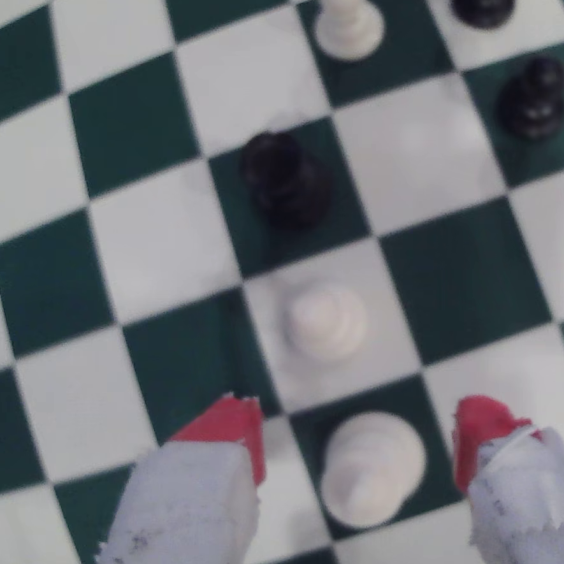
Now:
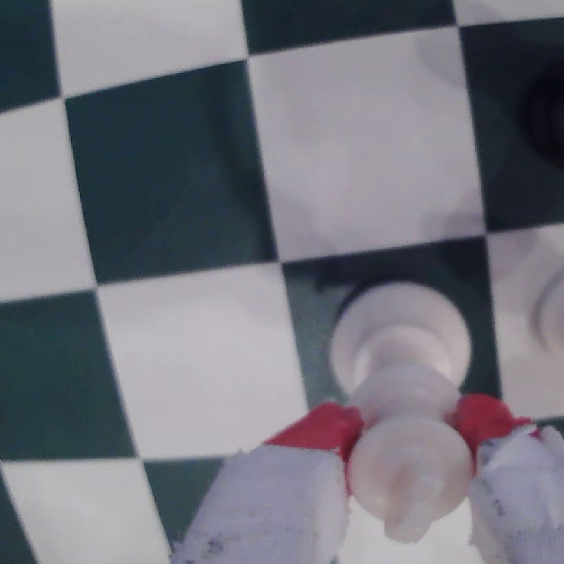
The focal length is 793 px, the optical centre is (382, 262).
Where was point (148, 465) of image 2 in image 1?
[56, 488]
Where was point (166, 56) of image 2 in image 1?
[45, 210]
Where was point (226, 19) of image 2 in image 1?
[76, 181]
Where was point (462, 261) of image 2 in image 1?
[231, 303]
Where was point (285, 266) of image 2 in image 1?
[124, 328]
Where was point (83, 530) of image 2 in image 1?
[19, 553]
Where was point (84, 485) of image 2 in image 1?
[17, 514]
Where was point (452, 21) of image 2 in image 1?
[202, 154]
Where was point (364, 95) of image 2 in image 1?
[157, 211]
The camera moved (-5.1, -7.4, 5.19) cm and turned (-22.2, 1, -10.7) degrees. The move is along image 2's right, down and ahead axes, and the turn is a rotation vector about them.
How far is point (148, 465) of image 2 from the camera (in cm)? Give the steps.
Same point in image 1: (56, 488)
Lens distortion: too large to triangulate
Depth ≈ 15.0 cm
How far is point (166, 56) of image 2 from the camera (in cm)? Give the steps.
Same point in image 1: (45, 210)
Lens distortion: too large to triangulate
Depth ≈ 13.3 cm
